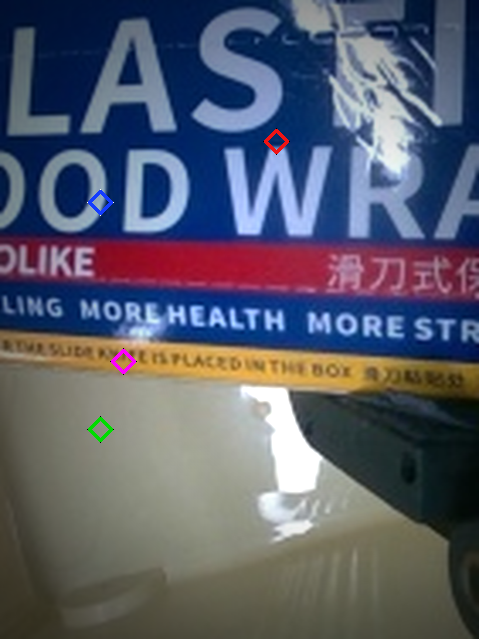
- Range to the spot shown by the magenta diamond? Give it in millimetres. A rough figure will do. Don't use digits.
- ninety-seven millimetres
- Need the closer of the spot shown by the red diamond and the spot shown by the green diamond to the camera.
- the spot shown by the red diamond
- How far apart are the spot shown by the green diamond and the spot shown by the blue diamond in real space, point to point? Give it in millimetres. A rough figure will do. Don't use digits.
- three hundred ten millimetres
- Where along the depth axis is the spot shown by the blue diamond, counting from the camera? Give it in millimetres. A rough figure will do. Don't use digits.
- ninety-six millimetres
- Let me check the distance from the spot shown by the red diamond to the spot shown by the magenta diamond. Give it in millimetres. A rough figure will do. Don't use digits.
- thirty-four millimetres
